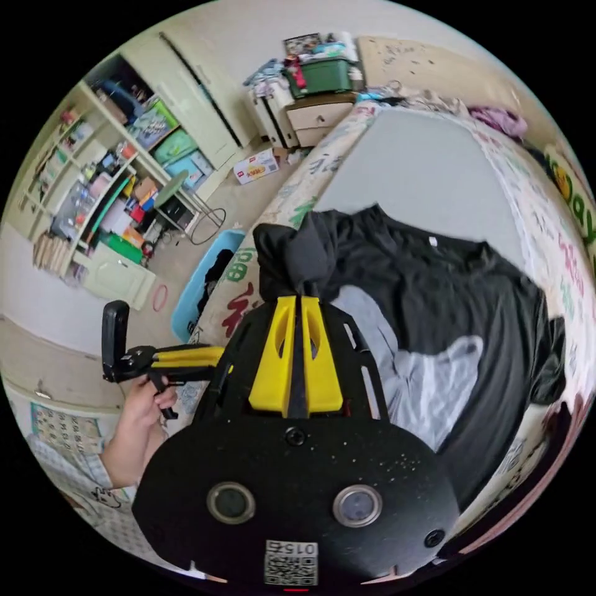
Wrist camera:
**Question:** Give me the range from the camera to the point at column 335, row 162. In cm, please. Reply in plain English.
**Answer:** In camera coordinates, the point at column 335, row 162 has a depth of 39.1 centimeters.

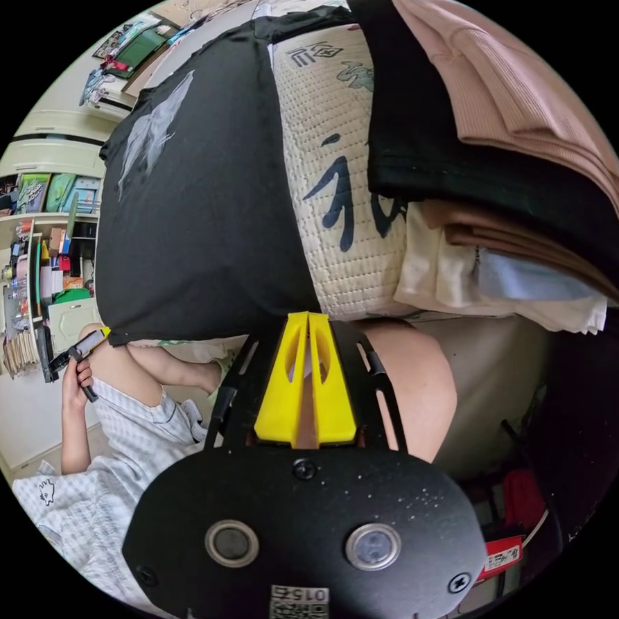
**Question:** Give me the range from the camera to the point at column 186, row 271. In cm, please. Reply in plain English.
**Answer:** In camera coordinates, the point at column 186, row 271 has a depth of 17.6 centimeters.

